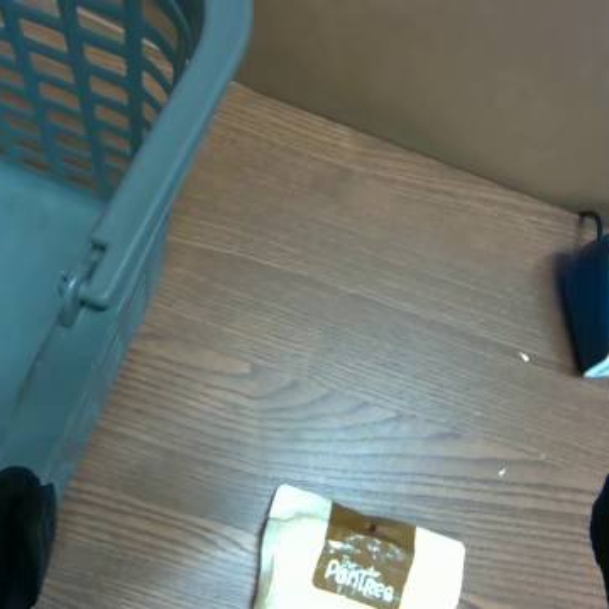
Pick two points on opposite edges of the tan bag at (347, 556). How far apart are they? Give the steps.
Real size ~ 15.8 cm
Opposite edges: (263, 546), (463, 570)
Size in the image = sqrt((463 - 263)**2 + (570 - 546)**2) = 201 px
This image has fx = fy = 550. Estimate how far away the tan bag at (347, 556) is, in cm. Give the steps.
Distance from the camera = focal length * real size / size in the image = 550 * 15.8 / 201 = 43.2 cm
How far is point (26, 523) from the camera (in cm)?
9.3
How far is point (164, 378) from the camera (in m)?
0.434
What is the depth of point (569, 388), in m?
0.505
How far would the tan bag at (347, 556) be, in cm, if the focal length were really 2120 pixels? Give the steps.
Distance from the camera = focal length * real size / size in the image = 2120 * 15.8 / 201 = 166.6 cm
